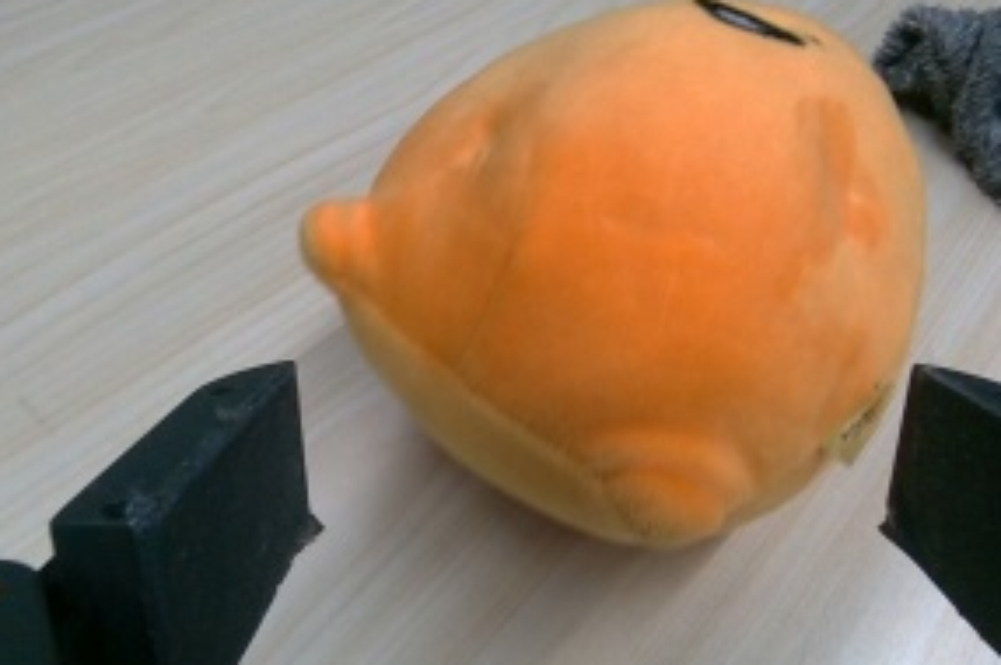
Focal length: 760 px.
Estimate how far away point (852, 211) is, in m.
0.152
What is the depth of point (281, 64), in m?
0.341
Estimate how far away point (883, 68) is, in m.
0.334
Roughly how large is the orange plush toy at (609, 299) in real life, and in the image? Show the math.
Actual span ≈ 12.3 cm
Edges: (419, 421), (897, 117)
Span in pixels = √((897 - 419)² + (421 - 117)²) = 566 px
